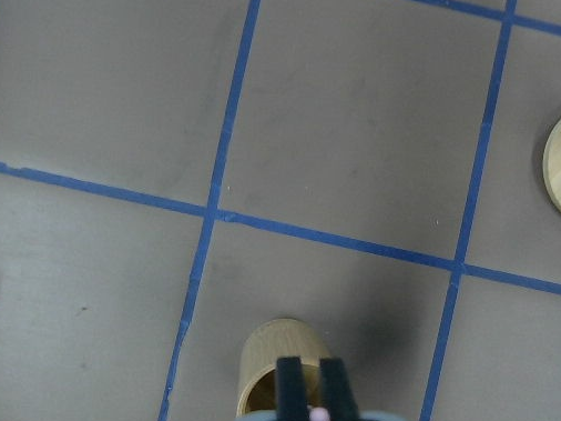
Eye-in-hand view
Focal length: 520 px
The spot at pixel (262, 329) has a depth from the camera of 0.46 m.
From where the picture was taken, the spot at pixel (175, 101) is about 0.48 m away.
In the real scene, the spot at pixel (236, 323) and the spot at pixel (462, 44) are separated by 0.34 m, point to point.
